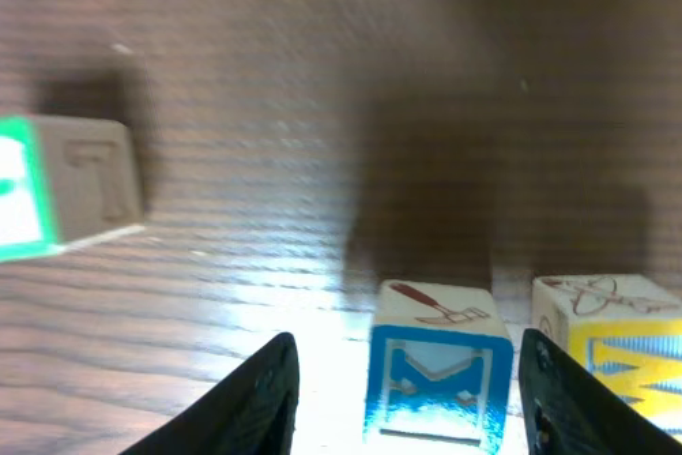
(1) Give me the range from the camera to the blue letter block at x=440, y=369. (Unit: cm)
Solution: 9.2
